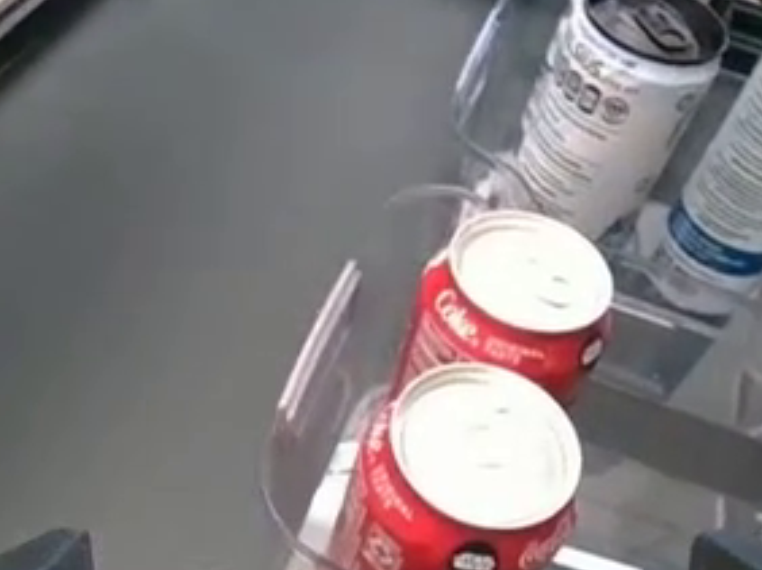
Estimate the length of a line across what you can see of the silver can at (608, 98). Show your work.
Physical size: about 5.6 cm
Edge pixels: (549, 65), (676, 137)
Size in the image = sqrt((676 - 549)^2 + (137 - 65)^2) = 146 px
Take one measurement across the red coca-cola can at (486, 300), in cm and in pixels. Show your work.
Physical size: about 6.0 cm
Edge pixels: (419, 288), (605, 322)
Size in the image = sqrt((605 - 419)^2 + (322 - 288)^2) = 189 px
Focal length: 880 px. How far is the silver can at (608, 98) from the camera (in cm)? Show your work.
Distance from the camera = focal length * physical size / size in the image = 880 * 5.6 / 146 = 33.8 cm
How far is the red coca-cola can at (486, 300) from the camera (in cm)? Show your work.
Distance from the camera = focal length * physical size / size in the image = 880 * 6.0 / 189 = 27.9 cm
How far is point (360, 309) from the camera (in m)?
0.33
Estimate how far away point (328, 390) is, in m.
0.33
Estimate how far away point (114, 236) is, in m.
0.45
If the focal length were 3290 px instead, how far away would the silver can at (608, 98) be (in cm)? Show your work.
Distance from the camera = focal length * physical size / size in the image = 3290 * 5.6 / 146 = 126.2 cm
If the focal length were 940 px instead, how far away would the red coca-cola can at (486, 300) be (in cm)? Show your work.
Distance from the camera = focal length * physical size / size in the image = 940 * 6.0 / 189 = 29.8 cm
